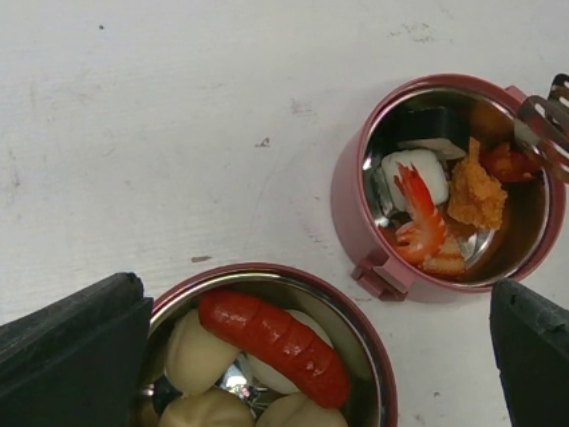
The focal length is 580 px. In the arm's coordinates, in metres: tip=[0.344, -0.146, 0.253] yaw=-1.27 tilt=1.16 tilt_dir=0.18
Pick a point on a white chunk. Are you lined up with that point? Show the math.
White chunk: at (265, 374)
Spot straight below the gripper: (250, 331)
Offset right in the picture ≈ 0.013 m
Offset up in the picture ≈ -0.022 m
Picture right, in the arm's axes = (cos(yaw), sin(yaw)) = (cos(-1.27), sin(-1.27)) = (0.296, -0.955)
Picture up, in the arm's axes = (-sin(yaw), cos(yaw)) = (0.955, 0.296)
Move = offset right * picture right + offset up * picture up = 0.013 * (0.296, -0.955) + (-0.022) * (0.955, 0.296) = (-0.017, -0.019) m
New position = tip + move = (0.344, -0.146) + (-0.017, -0.019) = (0.327, -0.165) m
Length of the move = sqrt((-0.017)^2 + (-0.019)^2) = 0.025 m
Lined up (within 0.02 m)? 0.025 >= 0.02, so no
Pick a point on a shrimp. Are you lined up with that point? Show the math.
Shrimp: at (423, 234)
Spot straight below the gripper: (250, 331)
Offset right in the picture ≈ 0.117 m
Offset up in the picture ≈ 0.070 m
Picture right, in the arm's axes = (cos(yaw), sin(yaw)) = (cos(-1.27), sin(-1.27)) = (0.296, -0.955)
Picture up, in the arm's axes = (-sin(yaw), cos(yaw)) = (0.955, 0.296)
Move = offset right * picture right + offset up * picture up = 0.117 * (0.296, -0.955) + 0.070 * (0.955, 0.296) = (0.101, -0.091) m
New position = tip + move = (0.344, -0.146) + (0.101, -0.091) = (0.445, -0.237) m
Length of the move = sqrt(0.101^2 + (-0.091)^2) = 0.136 m
Lined up (within 0.02 m)? 0.136 >= 0.02, so no
